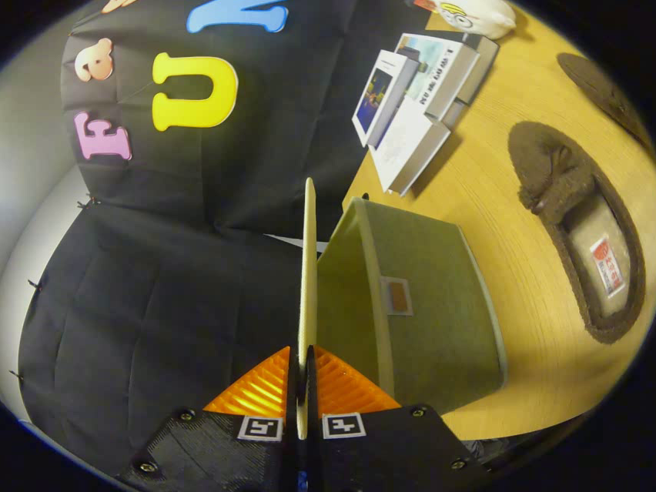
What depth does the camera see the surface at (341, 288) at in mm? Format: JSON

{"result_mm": 427}

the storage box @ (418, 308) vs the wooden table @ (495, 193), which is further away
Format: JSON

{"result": "wooden table"}

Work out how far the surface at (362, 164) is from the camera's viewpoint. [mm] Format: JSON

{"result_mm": 790}

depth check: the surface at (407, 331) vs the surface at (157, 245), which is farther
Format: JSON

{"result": "surface at (157, 245)"}

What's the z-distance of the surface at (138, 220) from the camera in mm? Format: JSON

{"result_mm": 884}

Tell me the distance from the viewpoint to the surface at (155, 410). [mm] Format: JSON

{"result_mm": 467}

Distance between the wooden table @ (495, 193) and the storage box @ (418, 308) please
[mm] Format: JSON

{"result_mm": 206}

